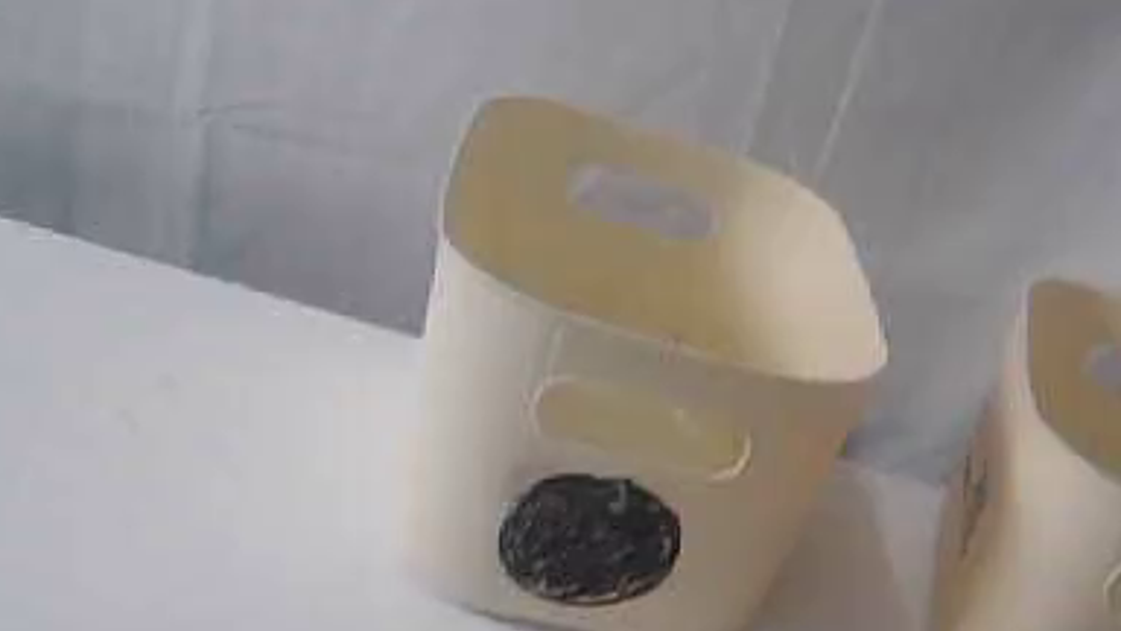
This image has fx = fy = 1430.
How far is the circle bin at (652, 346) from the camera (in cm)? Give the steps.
Actual size ≈ 15.7 cm
Edge pixels: (428, 329), (836, 452)
Size in the image = √((836 - 428)² + (452 - 329)²) = 426 px
Distance = focal length × actual size / size in the image = 1430 × 15.7 / 426 = 52.7 cm
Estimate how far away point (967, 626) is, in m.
0.595
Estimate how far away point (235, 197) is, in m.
0.794
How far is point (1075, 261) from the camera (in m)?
0.806
